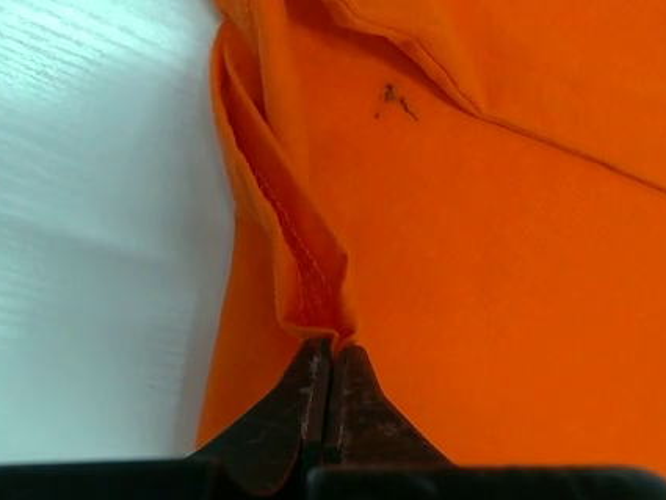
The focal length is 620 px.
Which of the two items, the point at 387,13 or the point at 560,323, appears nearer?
the point at 387,13

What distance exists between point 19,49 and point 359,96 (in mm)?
93

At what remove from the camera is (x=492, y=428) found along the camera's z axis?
0.23m

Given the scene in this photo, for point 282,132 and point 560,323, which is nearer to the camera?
point 282,132

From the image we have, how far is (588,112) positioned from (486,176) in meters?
0.05

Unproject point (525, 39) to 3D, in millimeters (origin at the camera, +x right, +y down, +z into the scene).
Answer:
(64, -69, 203)

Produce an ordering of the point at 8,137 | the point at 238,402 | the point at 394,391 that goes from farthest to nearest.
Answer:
1. the point at 394,391
2. the point at 238,402
3. the point at 8,137

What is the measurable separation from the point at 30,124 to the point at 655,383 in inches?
10.12

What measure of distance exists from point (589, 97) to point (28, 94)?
17.9cm

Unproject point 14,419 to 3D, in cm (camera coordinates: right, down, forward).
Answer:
(-9.4, 5.0, 18.2)

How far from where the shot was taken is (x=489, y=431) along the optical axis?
0.763 ft

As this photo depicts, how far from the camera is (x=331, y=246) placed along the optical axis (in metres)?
0.18

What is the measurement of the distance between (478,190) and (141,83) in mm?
111

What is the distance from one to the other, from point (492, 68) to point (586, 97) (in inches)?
1.63

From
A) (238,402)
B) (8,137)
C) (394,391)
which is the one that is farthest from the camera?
(394,391)

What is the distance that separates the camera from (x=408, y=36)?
0.582 feet

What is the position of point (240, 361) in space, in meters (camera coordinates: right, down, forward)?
(-0.029, 0.035, 0.191)

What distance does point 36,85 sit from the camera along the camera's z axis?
0.550 feet

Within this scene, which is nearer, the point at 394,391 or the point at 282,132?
the point at 282,132

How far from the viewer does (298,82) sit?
18.1 cm

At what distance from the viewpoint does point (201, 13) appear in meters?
0.18

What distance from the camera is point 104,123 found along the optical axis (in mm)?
175

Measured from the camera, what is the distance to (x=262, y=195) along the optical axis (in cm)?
17.5
